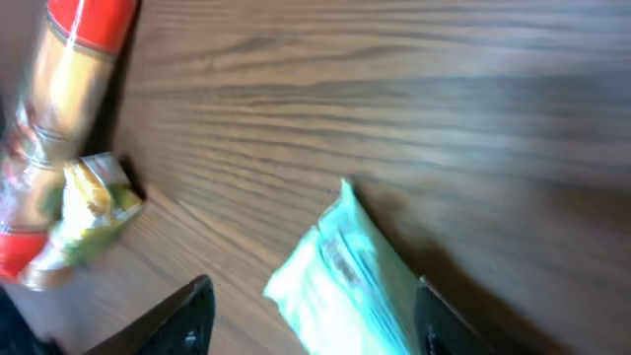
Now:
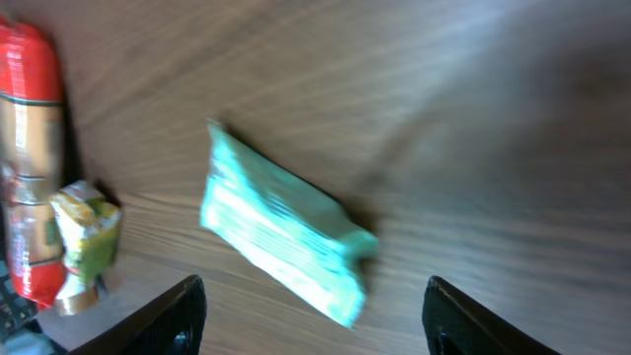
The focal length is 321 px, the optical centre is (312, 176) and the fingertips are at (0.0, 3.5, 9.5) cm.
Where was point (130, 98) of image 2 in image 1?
[219, 91]
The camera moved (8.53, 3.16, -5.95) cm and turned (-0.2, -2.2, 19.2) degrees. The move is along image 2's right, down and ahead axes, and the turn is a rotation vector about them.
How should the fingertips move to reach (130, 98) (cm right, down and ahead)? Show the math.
In image 1: (219, 91)
Lens distortion: small
With the camera's turn undone = (219, 91) rotated by (0.2, 2.2, -19.2) degrees = (209, 124)
Parallax in x = 209 − 130 = 79 px
Pixels from centre = 209 − 312 = -103 px
Depth = (focal length × move right − pixels from centre × move ahead) ÷ parallax = (321 × 8.53 − (-103) × (-5.95)) ÷ 79 = (2738.13 − 612.85) ÷ 79 = 2125.28 ÷ 79 = 26.9 cm
Right of the camera ≈ -15.4 cm
Down from the camera ≈ -6.6 cm
Offset = (right, down, depth) − fingertips = (-15.4, -6.6, 26.9) − (0.0, 3.5, 9.5) = (-15.4, -10.1, 17.4) cm
Between the fingers? no
